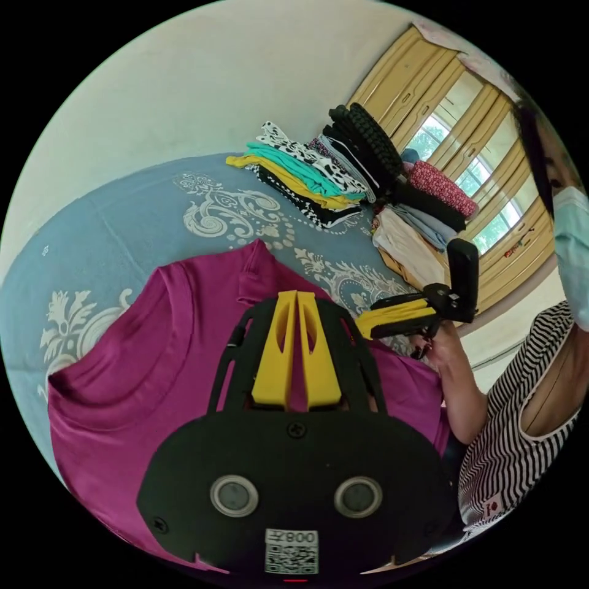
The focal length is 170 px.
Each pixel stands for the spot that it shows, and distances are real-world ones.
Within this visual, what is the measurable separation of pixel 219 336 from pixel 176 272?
0.10 m

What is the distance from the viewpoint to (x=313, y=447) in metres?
0.04

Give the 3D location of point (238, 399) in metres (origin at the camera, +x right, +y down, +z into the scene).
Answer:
(-0.023, 0.040, 0.060)

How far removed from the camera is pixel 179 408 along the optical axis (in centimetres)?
12.8

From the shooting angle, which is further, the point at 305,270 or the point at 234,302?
the point at 305,270

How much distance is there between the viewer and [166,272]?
170mm

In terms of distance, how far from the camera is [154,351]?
0.474ft

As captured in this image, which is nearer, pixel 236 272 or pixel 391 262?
pixel 236 272

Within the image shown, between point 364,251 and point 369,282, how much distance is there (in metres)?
0.12

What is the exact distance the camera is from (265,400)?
61 millimetres

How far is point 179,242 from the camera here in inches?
8.86

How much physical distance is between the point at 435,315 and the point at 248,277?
10.06 inches

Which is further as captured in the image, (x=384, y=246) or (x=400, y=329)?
(x=384, y=246)

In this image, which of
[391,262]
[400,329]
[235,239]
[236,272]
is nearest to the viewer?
[400,329]

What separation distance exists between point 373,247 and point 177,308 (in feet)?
1.70

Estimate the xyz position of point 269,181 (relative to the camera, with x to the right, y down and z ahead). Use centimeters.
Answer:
(-7.7, -33.9, 42.1)

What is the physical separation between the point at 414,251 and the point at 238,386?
26.42 inches

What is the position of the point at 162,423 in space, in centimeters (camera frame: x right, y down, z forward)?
(-13.4, 12.2, 11.2)

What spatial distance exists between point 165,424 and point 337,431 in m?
0.18

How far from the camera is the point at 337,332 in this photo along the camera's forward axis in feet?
0.29

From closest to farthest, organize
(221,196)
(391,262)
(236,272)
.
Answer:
(236,272) < (221,196) < (391,262)

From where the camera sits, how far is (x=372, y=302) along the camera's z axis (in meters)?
0.34

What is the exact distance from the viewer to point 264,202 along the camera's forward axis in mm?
370
